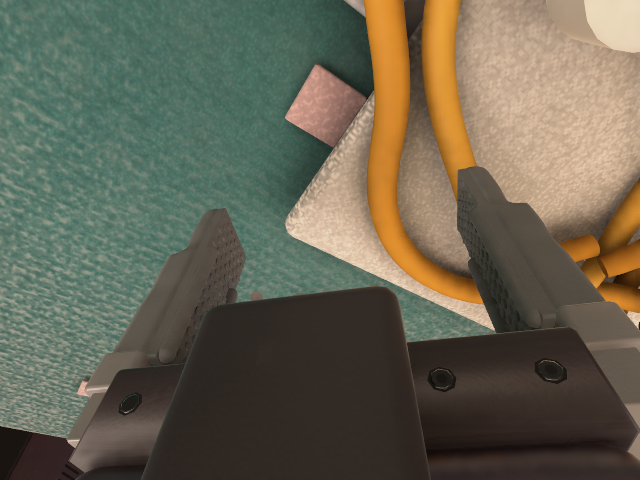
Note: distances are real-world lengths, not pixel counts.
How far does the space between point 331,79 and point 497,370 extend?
0.578ft

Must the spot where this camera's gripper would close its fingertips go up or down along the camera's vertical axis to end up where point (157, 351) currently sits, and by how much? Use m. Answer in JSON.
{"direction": "down", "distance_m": 0.040}

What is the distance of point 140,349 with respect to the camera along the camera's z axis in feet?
0.32

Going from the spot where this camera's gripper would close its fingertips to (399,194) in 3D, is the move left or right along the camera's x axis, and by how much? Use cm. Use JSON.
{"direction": "right", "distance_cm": 3.6}

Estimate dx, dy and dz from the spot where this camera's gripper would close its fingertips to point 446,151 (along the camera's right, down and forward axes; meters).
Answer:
(0.051, -0.032, 0.016)

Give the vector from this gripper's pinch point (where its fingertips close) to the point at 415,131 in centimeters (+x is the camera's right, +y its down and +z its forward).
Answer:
(4.0, -4.6, 3.1)

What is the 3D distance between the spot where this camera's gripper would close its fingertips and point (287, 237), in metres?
0.12

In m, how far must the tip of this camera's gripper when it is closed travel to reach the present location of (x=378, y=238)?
0.08

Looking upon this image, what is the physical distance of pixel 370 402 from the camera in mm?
41

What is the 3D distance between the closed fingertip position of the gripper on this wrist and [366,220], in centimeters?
6.5

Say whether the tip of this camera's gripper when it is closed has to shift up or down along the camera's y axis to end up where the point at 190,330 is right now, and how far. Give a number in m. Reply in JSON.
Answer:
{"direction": "down", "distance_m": 0.038}

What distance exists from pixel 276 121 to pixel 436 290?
0.480 feet

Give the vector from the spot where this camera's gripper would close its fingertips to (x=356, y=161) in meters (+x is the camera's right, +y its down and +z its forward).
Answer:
(0.010, -0.032, 0.039)

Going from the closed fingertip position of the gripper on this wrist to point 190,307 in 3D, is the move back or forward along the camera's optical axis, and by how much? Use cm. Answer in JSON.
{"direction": "back", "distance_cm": 4.5}

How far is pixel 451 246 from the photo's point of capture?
0.777ft

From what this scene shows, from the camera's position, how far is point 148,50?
190 mm

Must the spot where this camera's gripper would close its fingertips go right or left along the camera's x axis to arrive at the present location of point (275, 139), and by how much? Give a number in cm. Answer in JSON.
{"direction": "left", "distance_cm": 3.6}

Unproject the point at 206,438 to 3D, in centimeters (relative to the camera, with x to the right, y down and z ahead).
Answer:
(-1.3, 2.3, 4.2)

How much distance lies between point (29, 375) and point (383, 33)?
41.1cm

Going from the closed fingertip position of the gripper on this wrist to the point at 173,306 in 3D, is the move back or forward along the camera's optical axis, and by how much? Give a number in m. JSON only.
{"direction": "back", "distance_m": 0.046}
